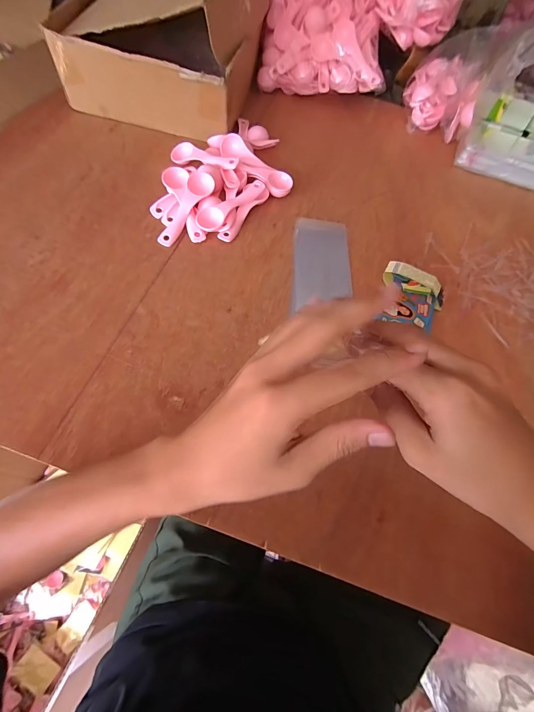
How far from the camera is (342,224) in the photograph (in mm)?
468

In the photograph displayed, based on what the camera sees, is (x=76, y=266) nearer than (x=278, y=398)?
No

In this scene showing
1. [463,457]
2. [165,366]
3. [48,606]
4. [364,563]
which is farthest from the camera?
[48,606]

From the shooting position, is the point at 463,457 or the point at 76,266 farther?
the point at 76,266

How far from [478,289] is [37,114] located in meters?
0.714

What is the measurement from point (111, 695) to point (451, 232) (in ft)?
2.353

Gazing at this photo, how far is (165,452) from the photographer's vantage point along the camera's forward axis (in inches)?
7.80

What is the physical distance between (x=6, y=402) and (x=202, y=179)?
1.133 ft

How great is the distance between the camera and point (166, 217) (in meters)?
0.438

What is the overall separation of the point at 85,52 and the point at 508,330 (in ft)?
2.242

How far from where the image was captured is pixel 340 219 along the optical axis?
0.473 metres

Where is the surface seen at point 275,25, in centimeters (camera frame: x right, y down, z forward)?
(1.4, -58.0, 57.1)

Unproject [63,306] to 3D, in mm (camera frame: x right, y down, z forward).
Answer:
(-230, -55, 366)

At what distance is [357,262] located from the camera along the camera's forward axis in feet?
1.451

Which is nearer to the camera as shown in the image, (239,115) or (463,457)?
(463,457)

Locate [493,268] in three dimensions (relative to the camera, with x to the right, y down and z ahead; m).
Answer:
(0.321, -0.125, 0.462)

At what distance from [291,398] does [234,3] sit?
1.830ft

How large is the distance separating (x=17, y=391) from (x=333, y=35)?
0.728m

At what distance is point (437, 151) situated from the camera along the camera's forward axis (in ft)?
1.908

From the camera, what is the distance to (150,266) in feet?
1.300

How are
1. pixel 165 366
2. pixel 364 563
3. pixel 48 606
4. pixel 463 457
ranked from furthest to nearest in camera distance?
pixel 48 606 → pixel 165 366 → pixel 364 563 → pixel 463 457

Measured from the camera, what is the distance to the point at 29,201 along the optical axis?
431 millimetres

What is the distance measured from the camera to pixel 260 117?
0.580 metres
